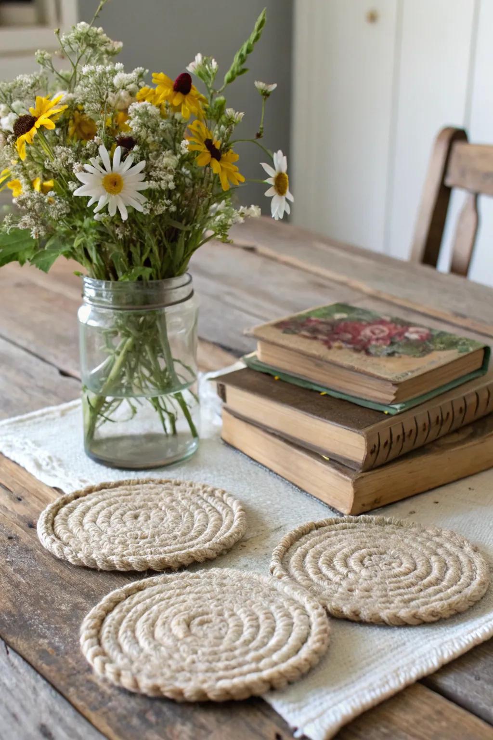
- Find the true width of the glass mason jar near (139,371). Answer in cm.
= 6.8
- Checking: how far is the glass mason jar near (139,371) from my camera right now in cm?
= 77.5
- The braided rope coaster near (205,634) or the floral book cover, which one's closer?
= braided rope coaster
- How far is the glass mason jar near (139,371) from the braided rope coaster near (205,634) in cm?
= 20.0
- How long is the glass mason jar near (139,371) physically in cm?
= 11.0
